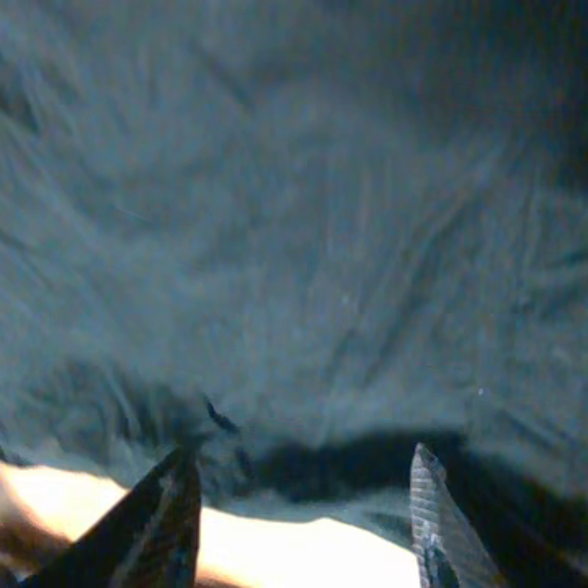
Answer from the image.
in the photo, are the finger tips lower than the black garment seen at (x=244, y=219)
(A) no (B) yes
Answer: (B)
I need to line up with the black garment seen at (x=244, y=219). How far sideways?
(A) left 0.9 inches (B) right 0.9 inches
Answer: (A)
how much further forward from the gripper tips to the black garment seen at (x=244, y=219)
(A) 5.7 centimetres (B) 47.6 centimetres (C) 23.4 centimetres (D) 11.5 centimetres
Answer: (D)
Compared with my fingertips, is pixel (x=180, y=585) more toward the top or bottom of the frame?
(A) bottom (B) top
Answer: (A)
